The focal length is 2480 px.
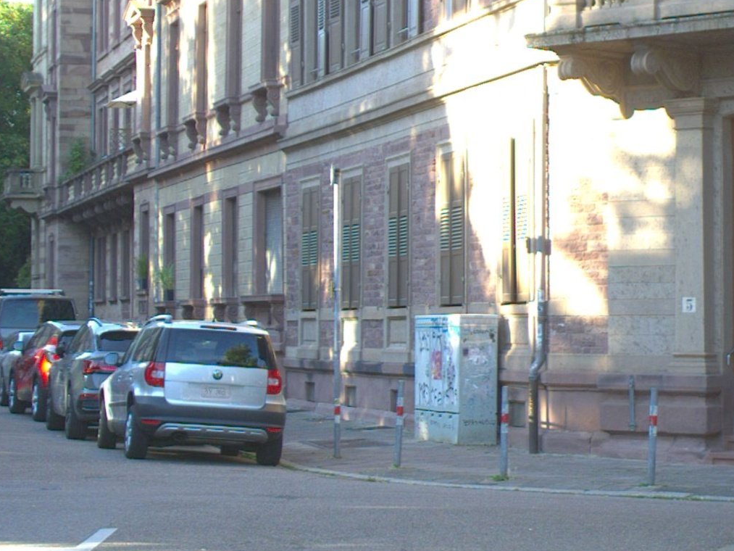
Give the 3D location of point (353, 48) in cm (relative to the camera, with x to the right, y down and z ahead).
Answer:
(-23, -364, 4024)

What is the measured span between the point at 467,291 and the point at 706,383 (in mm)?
6299

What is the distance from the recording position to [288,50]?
1775 inches

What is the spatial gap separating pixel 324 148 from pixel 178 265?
15269 millimetres

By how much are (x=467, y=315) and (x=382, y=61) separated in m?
5.84

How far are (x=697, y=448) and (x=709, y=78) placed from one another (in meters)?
4.06

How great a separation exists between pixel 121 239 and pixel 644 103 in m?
48.1

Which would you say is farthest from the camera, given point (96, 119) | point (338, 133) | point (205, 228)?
point (96, 119)

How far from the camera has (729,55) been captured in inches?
1072

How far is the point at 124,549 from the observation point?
16087 mm

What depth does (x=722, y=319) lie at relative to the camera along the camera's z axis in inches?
1076

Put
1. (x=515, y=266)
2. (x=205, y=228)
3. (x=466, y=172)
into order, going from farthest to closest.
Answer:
(x=205, y=228)
(x=466, y=172)
(x=515, y=266)

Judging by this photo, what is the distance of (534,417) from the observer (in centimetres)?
3066

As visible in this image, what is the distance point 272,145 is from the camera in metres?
44.9

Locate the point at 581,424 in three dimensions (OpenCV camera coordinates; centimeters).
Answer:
(250, 173, 2891)

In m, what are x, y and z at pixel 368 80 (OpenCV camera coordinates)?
(0.03, -3.02, 38.83)

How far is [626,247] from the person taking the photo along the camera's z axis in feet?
93.0

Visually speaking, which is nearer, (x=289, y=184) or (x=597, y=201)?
(x=597, y=201)

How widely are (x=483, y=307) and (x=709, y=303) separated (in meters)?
5.49

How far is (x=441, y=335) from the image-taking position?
105ft

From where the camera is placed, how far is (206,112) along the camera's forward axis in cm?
5269

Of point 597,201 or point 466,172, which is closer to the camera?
point 597,201

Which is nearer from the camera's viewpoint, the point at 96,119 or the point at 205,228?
the point at 205,228
